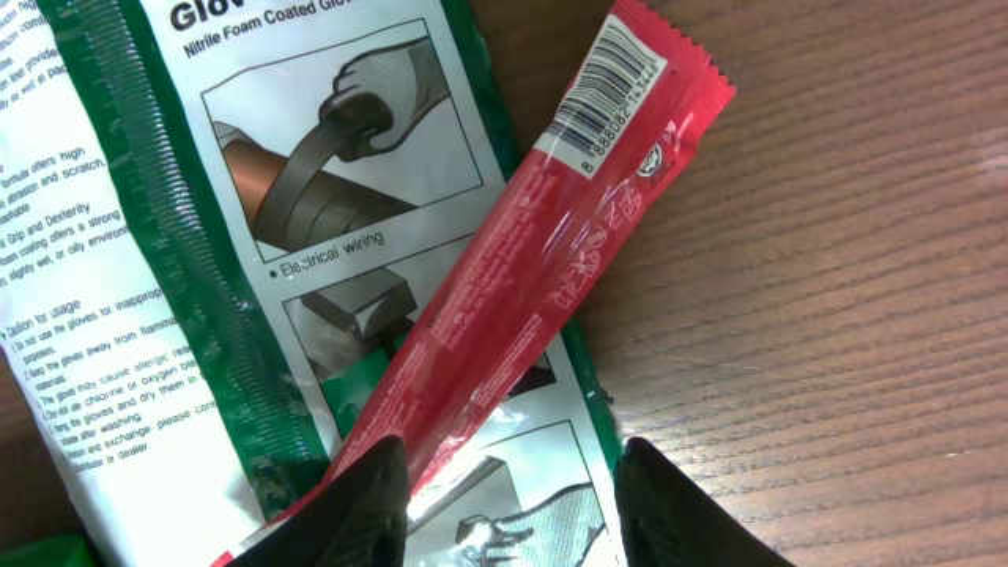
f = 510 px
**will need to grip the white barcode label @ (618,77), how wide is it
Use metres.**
about 0.013 metres

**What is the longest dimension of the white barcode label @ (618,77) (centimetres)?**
about 2.9 centimetres

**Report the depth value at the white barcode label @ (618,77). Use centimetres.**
about 10.0 centimetres

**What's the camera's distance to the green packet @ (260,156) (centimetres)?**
about 10.7 centimetres

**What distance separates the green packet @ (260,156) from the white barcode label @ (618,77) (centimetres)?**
about 7.5 centimetres

